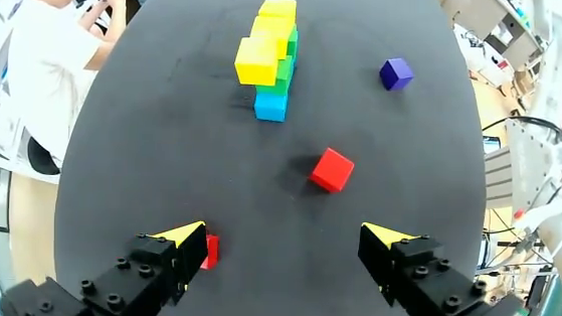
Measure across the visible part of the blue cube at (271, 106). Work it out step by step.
Physical size ≈ 3.1 cm
Edge pixels: (254, 106), (285, 107)
Apparent size = √((285 − 254)² + (107 − 106)²) = 31 px
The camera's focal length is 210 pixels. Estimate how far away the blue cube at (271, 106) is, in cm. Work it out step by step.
Depth = focal length × physical size / apparent size = 210 × 3.1 / 31 = 21.0 cm
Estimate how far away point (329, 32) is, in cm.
27.5
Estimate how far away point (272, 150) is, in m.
0.224
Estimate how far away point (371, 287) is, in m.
0.182
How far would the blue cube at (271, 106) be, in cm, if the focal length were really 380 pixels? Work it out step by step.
Depth = focal length × physical size / apparent size = 380 × 3.1 / 31 = 38.0 cm
